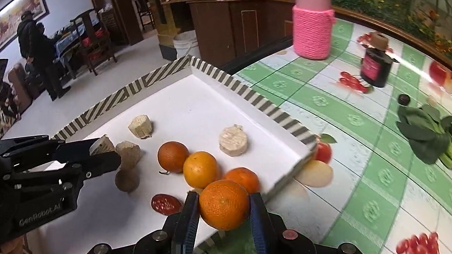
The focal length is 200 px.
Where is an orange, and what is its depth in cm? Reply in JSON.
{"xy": [224, 204], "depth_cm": 10.4}
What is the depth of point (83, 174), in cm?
12.3
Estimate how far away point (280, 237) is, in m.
0.08
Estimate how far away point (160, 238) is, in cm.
7.6
